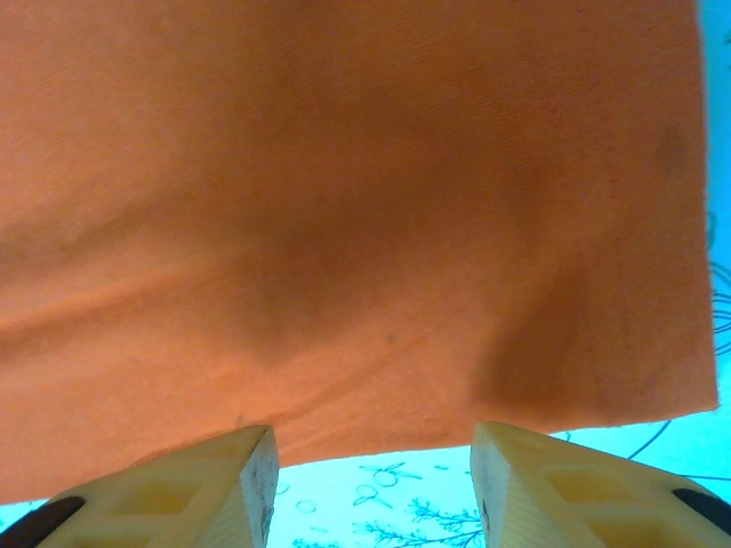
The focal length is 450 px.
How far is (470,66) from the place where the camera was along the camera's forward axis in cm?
7.3

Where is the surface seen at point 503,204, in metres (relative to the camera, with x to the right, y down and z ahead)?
(0.025, -0.013, 0.083)

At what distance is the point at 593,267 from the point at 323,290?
0.180 feet

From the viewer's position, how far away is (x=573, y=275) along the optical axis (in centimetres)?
8.6

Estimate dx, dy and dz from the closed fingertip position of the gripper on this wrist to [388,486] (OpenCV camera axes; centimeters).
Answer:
(0.4, 2.5, 3.2)

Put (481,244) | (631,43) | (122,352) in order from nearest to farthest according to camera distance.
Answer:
(631,43)
(481,244)
(122,352)

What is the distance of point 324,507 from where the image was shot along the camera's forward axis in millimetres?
136

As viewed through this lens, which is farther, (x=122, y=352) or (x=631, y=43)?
(x=122, y=352)

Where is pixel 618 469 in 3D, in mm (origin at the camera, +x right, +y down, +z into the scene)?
(39, 31, 69)

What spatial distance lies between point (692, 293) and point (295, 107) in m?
0.082

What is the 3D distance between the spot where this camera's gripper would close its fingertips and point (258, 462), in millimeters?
25

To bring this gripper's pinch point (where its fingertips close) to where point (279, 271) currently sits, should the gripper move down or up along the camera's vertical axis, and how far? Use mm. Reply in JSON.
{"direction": "up", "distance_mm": 36}

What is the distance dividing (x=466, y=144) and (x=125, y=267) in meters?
0.083

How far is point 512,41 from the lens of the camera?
7.0 cm

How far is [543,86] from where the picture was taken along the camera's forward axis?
7.2cm

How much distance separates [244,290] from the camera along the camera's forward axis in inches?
4.04

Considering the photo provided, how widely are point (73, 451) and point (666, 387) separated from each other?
17.7 cm

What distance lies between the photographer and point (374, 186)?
8.6 centimetres

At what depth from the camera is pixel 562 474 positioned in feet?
0.232

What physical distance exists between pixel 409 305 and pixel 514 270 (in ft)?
0.075

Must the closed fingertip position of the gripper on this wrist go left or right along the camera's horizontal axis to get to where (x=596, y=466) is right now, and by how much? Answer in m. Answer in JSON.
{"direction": "right", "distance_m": 0.035}

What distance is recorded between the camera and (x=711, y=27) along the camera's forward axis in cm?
6.4

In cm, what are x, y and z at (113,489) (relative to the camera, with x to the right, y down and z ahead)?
(-3.8, 3.2, 6.6)

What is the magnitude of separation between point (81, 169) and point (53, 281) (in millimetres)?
35

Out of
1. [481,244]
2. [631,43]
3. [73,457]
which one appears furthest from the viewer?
[73,457]

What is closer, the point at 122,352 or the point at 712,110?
the point at 712,110

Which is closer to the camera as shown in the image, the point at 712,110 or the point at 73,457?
the point at 712,110
